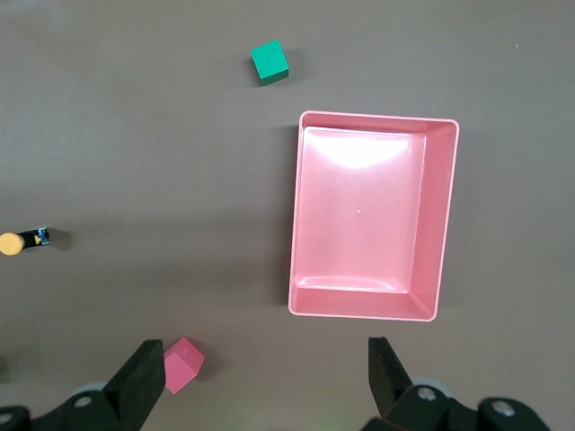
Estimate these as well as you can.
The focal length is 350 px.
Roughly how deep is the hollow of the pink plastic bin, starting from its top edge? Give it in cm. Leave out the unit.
9.4
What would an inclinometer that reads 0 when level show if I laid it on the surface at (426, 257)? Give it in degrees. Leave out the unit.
86
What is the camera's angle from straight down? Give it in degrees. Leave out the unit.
8
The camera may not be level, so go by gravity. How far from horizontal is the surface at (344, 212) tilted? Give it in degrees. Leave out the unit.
0
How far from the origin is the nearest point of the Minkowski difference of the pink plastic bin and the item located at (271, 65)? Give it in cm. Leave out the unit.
7.8
